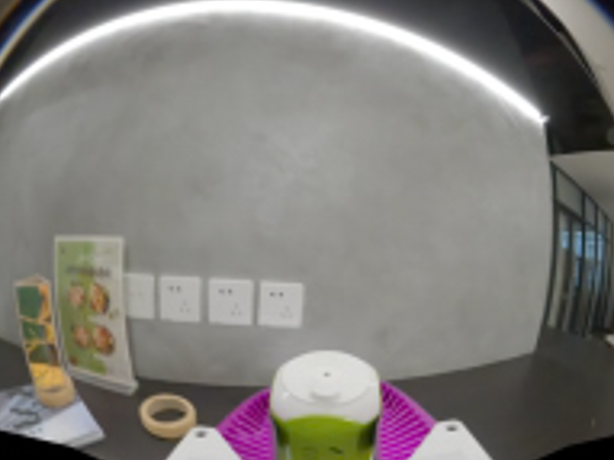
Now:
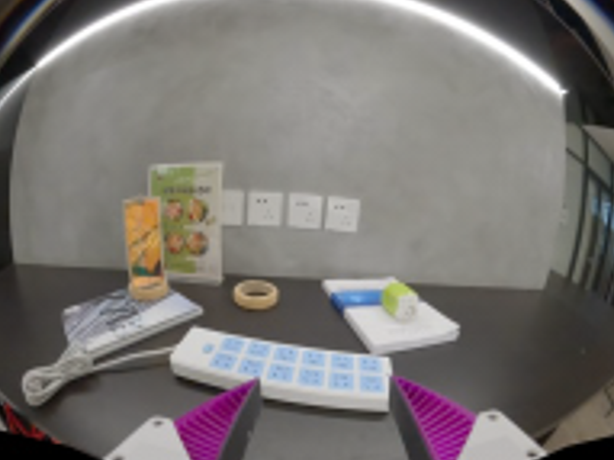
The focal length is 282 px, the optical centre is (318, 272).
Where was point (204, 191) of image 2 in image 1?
[104, 274]
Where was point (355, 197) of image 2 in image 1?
[297, 280]
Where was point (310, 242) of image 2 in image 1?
[241, 342]
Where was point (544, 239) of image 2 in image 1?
[533, 296]
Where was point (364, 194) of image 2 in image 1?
[309, 274]
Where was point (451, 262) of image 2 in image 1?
[428, 347]
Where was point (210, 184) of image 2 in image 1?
[110, 266]
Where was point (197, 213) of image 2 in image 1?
[100, 303]
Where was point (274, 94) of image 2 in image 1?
[193, 144]
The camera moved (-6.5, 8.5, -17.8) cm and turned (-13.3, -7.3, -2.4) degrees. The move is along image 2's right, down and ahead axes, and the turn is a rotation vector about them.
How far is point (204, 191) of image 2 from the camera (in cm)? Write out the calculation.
Same point in image 1: (104, 274)
Lens distortion: too large to triangulate
Estimated depth ≈ 62.5 cm
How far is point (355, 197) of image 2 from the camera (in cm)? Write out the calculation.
Same point in image 1: (297, 280)
Lens distortion: small
Corrected for the turn = (297, 280) rotated by (13.3, 7.3, 2.4) degrees = (334, 214)
Shift in x = 334 − 355 = -21 px
Pixels from centre = 334 − 318 = 16 px
Depth = (focal length × move right − pixels from centre × move ahead) ÷ shift = (282 × (-6.5) − 16 × (-17.8)) ÷ (-21) = (-1833 − (-284.8)) ÷ (-21) = -1548.2 ÷ (-21) = 73.7 cm
